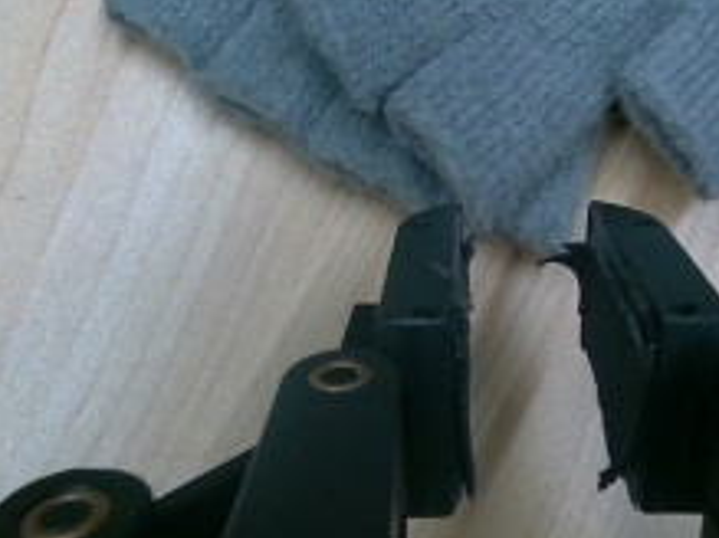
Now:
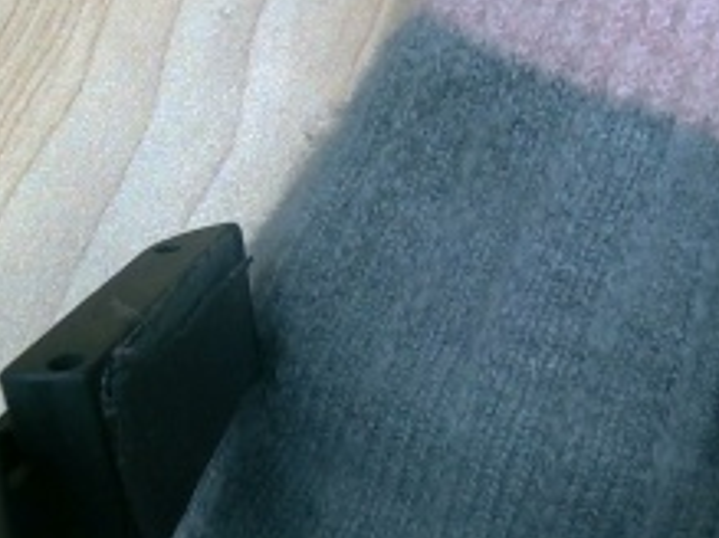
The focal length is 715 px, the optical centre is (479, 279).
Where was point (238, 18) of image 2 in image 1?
out of view
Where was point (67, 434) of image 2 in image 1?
on the gripper
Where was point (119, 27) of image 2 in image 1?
out of view
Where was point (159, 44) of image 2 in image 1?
out of view
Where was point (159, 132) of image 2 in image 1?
out of view
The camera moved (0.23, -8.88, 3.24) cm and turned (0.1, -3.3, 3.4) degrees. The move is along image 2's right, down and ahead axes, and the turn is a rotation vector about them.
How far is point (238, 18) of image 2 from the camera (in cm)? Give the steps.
In image 1: out of view, so can't triangulate
Depth ≈ 12.2 cm
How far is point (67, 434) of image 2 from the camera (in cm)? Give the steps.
In image 1: it moves with the camera, so can't triangulate
Depth ≈ 6.1 cm
